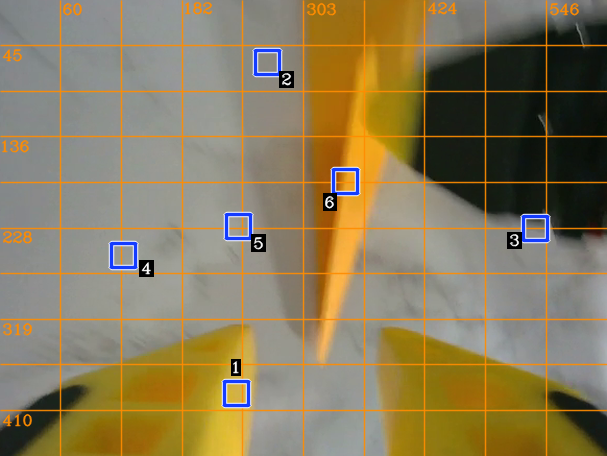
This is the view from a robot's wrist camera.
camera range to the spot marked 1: 3.1 inches
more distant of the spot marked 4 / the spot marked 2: The spot marked 2
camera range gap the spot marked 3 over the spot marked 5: 4.4 inches
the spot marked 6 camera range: 7.9 inches
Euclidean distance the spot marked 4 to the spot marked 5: 1.8 inches
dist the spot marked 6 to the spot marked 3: 6.8 inches
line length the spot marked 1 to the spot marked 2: 5.8 inches
